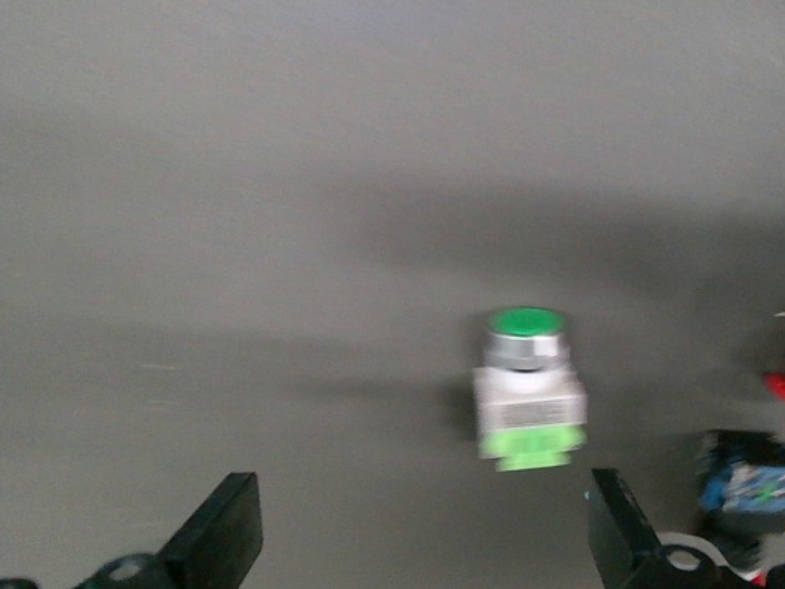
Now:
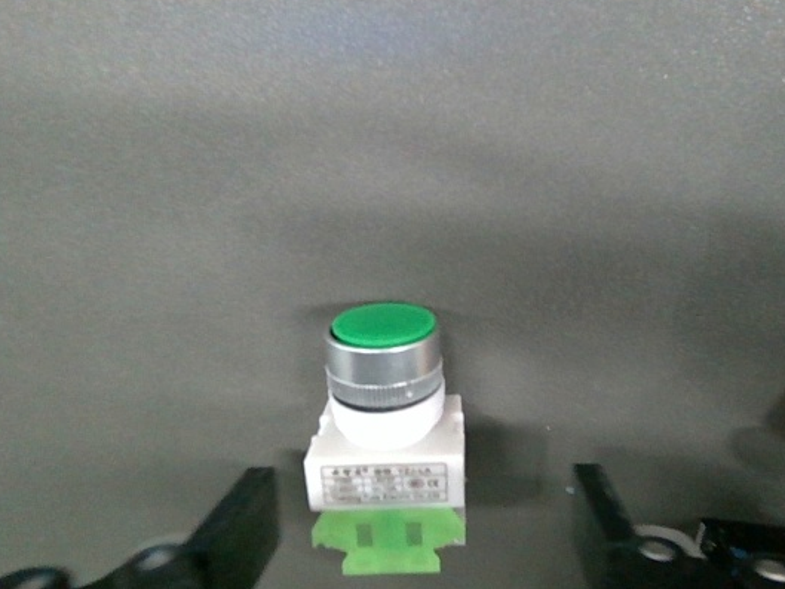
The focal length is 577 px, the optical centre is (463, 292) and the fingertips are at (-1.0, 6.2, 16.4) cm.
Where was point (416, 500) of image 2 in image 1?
[550, 422]
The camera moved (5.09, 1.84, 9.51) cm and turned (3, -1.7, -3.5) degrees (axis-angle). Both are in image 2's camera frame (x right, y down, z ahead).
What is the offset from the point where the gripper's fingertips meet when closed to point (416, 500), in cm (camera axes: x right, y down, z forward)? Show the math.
Match in image 1: (550, 422)
Lens distortion: small
Corrected for the turn = (550, 422) rotated by (-3, 1.7, 3.5) degrees = (560, 461)
Parallax in x = 560 - 416 = 144 px
Pixels from centre = 560 - 463 = 97 px
Depth = (focal length * move right - pixels from centre * move ahead) / parallax = (577 * 5.09 - 97 * 9.51) / 144 = (2936.93 - 922.47) / 144 = 2014.46 / 144 = 14.0 cm
Right of the camera = (x - centre x) * depth / focal length = (416 - 463) * 14.0 / 577 = -1.1 cm
Down from the camera = (y - centre y) * depth / focal length = (500 - 292) * 14.0 / 577 = 5.0 cm
From the fingertips = (right, down, depth) - fingertips = (-1.1, 5.0, 14.0) - (-1.0, 6.2, 16.4) = (-0.1, -1.2, -2.4) cm
If I closed now, would that point be between the fingertips? maybe
